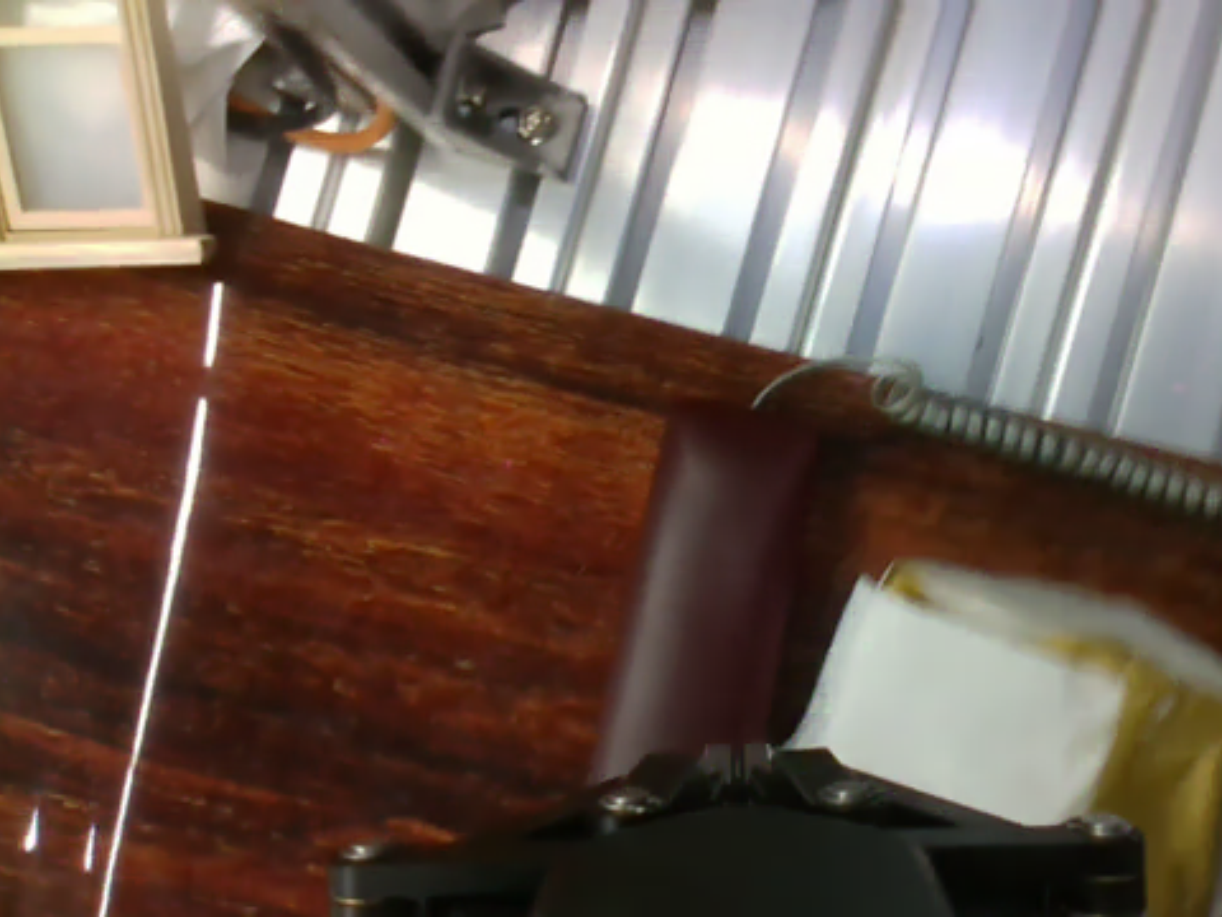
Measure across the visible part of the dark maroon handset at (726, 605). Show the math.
Actual size ≈ 4.6 cm
Edge pixels: (631, 586), (786, 618)
Size in the image = √((786 - 631)² + (618 - 586)²) = 158 px
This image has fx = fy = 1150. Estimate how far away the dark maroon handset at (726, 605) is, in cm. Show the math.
Distance from the camera = focal length · actual size / size in the image = 1150 · 4.6 / 158 = 33.5 cm
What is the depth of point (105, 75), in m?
0.340
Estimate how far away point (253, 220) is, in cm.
36.6
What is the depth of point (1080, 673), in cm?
27.2
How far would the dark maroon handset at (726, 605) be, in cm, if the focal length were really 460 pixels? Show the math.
Distance from the camera = focal length · actual size / size in the image = 460 · 4.6 / 158 = 13.4 cm
